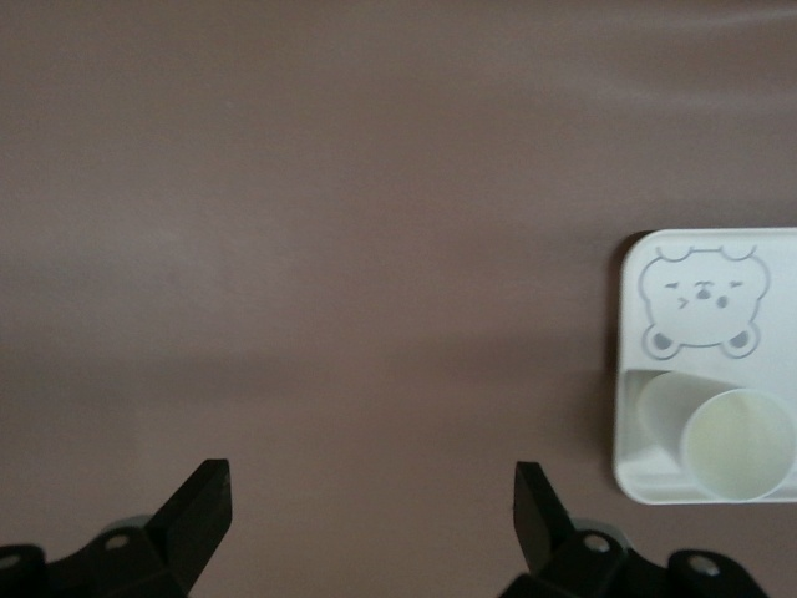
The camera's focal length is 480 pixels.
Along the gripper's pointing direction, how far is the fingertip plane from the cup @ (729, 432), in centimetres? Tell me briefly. Roughly 14.8 centimeters.
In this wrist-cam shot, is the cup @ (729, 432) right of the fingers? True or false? true
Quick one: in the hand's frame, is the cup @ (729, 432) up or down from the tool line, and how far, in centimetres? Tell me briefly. It's 3.5 centimeters down.
